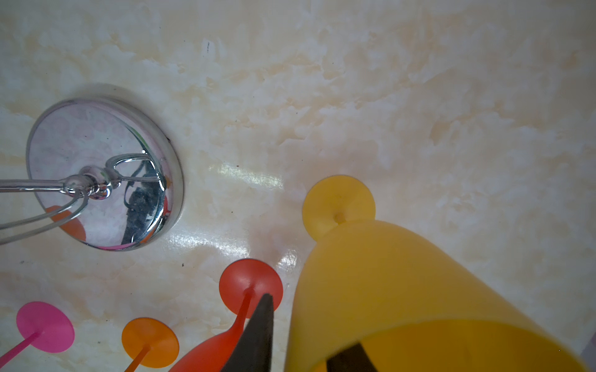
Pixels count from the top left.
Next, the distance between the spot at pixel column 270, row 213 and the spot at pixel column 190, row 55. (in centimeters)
15.8 cm
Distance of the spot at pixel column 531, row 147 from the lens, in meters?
0.193 m
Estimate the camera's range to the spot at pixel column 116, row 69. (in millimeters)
195 mm
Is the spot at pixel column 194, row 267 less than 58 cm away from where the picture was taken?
yes
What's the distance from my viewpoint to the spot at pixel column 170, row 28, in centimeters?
18.5 cm
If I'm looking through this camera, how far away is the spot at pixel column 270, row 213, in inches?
8.7 in
